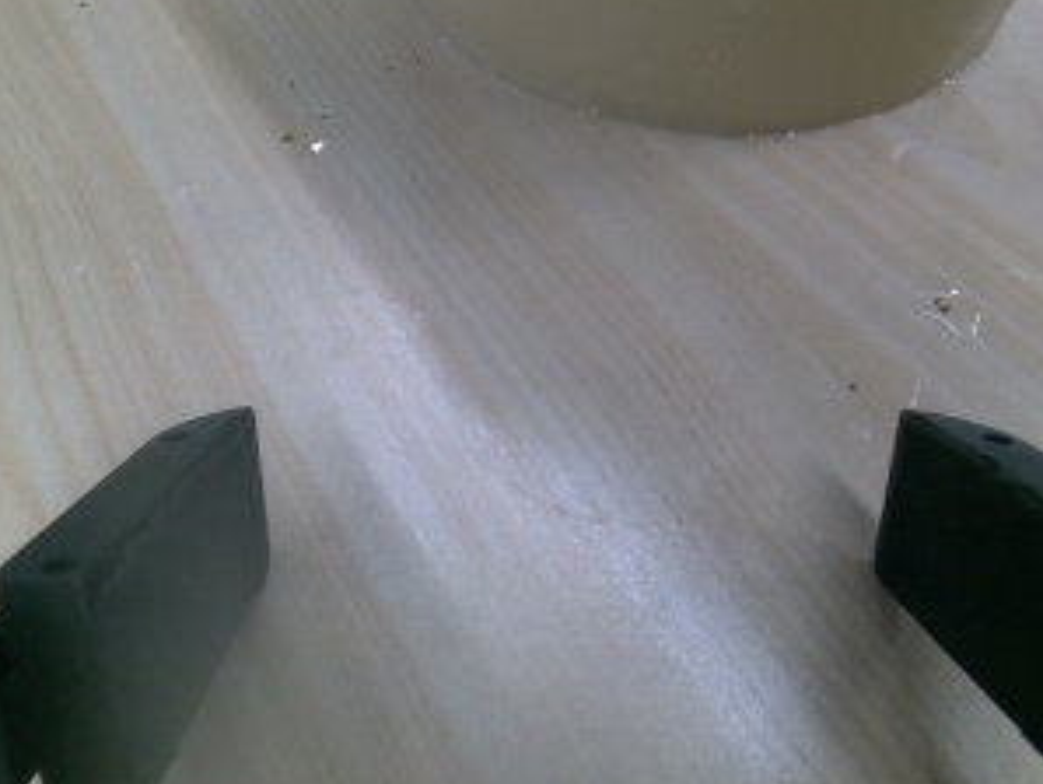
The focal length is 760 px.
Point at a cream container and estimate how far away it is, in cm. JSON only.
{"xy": [708, 54], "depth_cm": 12.6}
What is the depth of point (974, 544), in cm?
7.7
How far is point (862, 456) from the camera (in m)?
0.109
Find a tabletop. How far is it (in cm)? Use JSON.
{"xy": [498, 421], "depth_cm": 11.2}
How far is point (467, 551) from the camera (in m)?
0.103
